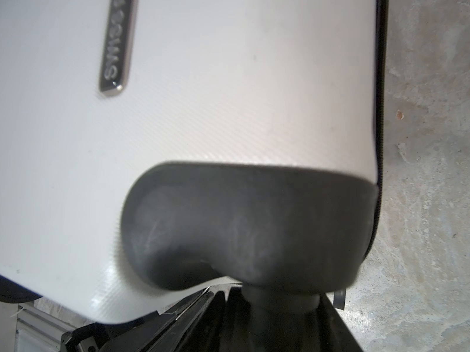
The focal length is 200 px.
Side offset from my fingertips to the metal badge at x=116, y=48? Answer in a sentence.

The left/right gap between the gripper fingers and the metal badge at x=116, y=48 measures 0.057 metres to the left.

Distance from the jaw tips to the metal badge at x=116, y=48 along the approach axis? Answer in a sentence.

Along where the gripper points, the separation between its tips and the metal badge at x=116, y=48 is 0.033 metres.

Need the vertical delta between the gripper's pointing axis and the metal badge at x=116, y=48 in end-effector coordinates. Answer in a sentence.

The gripper's vertical error to the metal badge at x=116, y=48, expressed in its own frame, is 0.099 metres up.

